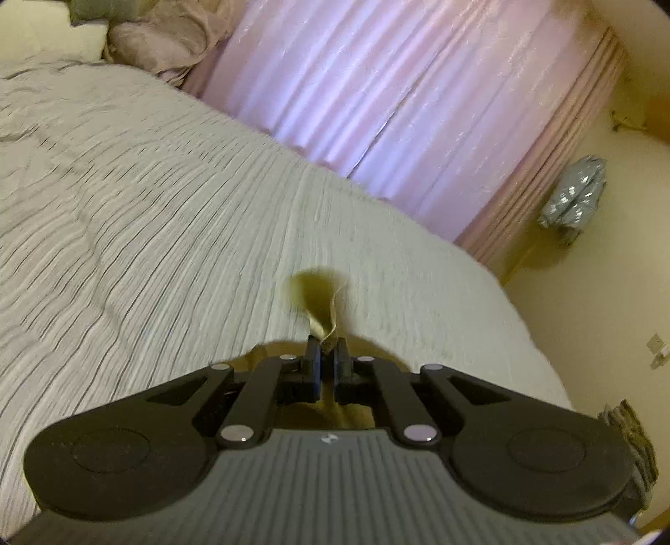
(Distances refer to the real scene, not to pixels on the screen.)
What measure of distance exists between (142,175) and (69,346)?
346 millimetres

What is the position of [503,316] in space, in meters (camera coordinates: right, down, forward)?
(0.619, 0.165, 1.015)

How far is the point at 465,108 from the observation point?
1.387 meters

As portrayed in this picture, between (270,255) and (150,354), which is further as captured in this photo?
(270,255)

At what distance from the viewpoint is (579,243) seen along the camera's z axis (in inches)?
65.04

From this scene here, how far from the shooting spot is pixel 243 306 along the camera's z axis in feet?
1.238

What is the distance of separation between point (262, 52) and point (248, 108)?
318 millimetres

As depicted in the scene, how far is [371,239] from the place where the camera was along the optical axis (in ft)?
2.673

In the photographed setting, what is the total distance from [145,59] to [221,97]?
57.4 cm

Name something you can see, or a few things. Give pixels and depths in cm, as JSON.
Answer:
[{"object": "bed", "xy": [138, 234], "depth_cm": 35.2}, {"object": "silver bag", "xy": [574, 196], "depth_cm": 148.4}]

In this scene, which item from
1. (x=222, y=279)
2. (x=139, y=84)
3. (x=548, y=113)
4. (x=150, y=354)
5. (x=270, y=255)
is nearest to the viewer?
(x=150, y=354)

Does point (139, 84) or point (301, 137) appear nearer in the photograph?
point (139, 84)

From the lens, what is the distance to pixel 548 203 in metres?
1.593

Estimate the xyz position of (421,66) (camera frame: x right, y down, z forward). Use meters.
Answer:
(0.449, -1.031, 1.305)

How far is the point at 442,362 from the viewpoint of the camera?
0.540 meters

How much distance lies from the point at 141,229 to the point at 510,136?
1.785 metres

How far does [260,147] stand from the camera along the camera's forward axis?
0.890 metres

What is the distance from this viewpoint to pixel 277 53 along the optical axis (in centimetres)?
129.3
